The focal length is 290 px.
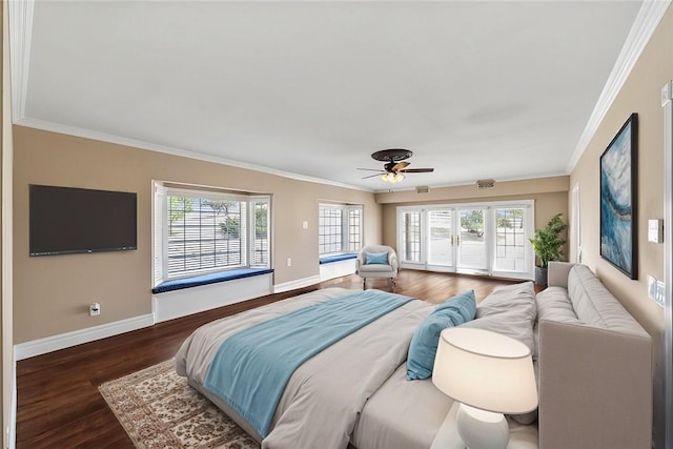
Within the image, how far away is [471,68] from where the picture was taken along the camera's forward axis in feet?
6.36

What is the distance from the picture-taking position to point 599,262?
2.70 metres

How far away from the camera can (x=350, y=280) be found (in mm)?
6688

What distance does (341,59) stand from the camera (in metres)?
1.83

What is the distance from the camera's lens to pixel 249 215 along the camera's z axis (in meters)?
5.38

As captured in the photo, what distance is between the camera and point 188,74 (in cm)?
202

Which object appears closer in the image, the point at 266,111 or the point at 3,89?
the point at 3,89

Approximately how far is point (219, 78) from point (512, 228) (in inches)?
273

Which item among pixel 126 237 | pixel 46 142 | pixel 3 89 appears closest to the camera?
pixel 3 89

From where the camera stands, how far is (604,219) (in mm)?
2359

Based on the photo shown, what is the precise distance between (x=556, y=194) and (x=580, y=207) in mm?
2559

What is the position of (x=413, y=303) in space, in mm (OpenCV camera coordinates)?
(751, 766, 2773)

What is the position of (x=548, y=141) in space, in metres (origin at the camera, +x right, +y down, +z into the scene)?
(2.69, -1.06, 3.63)

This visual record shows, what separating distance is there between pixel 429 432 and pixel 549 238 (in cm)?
608

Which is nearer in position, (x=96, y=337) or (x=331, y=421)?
(x=331, y=421)

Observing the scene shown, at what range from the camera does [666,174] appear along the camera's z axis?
122cm

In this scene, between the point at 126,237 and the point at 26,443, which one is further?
the point at 126,237

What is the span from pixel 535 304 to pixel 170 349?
3.48 metres

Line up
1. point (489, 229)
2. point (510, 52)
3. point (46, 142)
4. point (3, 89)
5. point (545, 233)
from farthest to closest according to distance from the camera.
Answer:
point (489, 229)
point (545, 233)
point (46, 142)
point (510, 52)
point (3, 89)

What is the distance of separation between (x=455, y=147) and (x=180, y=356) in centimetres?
387

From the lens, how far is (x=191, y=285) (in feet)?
13.5

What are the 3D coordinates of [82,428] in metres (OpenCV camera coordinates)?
(-1.68, 1.35, 1.89)

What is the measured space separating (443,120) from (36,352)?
186 inches
